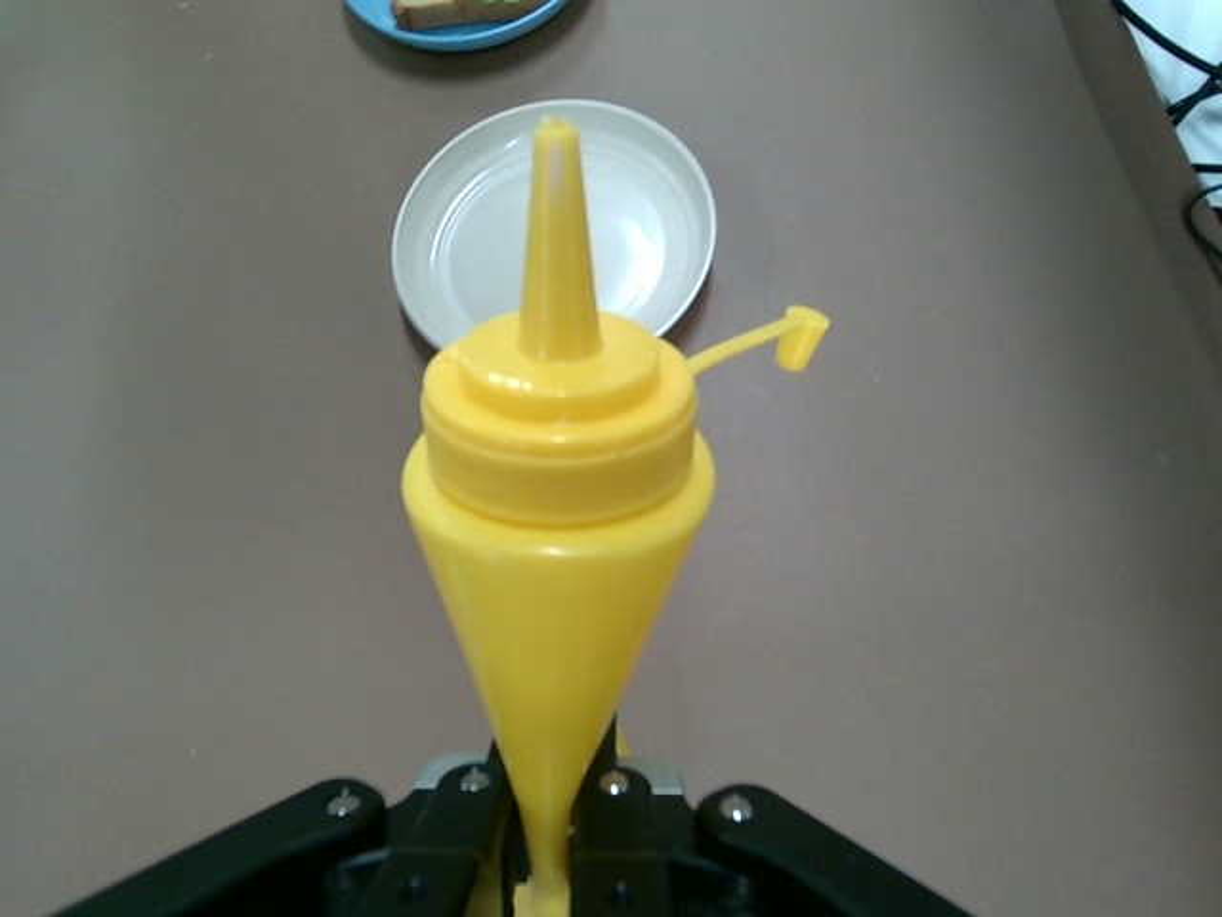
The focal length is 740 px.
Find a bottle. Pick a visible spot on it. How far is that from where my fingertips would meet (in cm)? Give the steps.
Where the fingertips would meet: at (567, 730), depth ≈ 16.4 cm
Bottle: at (558, 472), depth ≈ 9.6 cm
Ahead = object depth - fingertip depth = 9.6 - 16.4 = -6.8 cm
Right of the fingertips ≈ 0.3 cm
Down from the fingertips ≈ -5.8 cm
Distance = √(ahead² + right² + down²) = √((-6.8)² + 0.3² + (-5.8)²) = 8.9 cm
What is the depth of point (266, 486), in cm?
44.4
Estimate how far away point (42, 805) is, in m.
0.401
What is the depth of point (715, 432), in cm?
42.7
